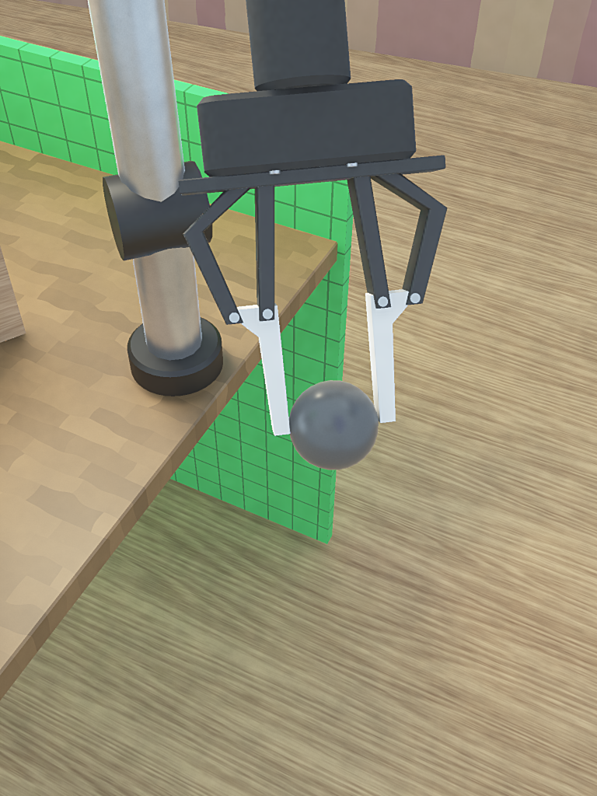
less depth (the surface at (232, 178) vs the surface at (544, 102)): The surface at (232, 178)
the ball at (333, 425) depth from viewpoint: 0.386 m
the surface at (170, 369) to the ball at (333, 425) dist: 0.476 m
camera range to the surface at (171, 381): 0.840 m
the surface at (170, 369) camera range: 0.838 m
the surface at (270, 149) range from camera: 0.365 m
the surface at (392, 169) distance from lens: 0.375 m
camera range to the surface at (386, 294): 0.388 m
